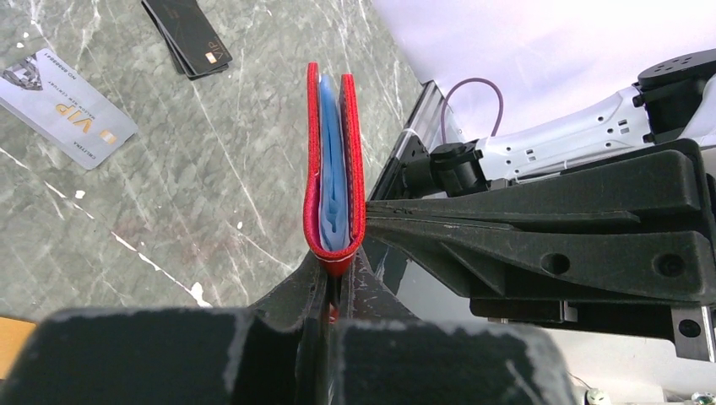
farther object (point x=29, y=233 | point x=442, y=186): point x=442, y=186
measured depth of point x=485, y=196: 15.0 cm
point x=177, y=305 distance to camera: 32.8 cm
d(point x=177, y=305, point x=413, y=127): 51.3 cm
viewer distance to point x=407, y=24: 73.1 cm
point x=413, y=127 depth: 69.5 cm
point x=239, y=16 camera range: 44.3 cm
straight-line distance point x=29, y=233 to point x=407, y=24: 69.5 cm
